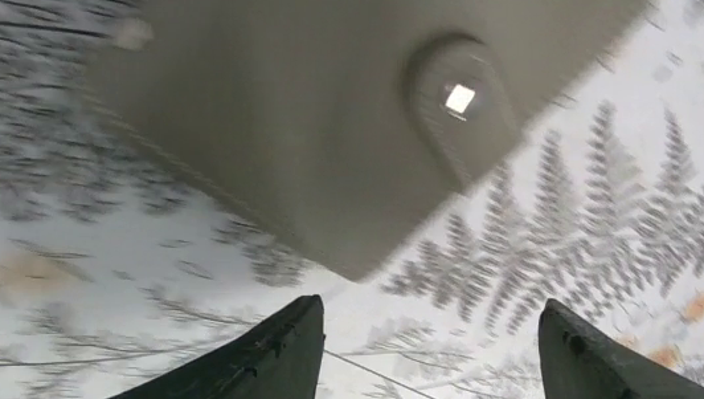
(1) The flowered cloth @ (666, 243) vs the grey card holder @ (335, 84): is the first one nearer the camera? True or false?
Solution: False
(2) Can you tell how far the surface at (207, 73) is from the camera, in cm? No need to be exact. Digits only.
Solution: 13
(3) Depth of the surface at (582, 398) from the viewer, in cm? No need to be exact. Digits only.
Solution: 10
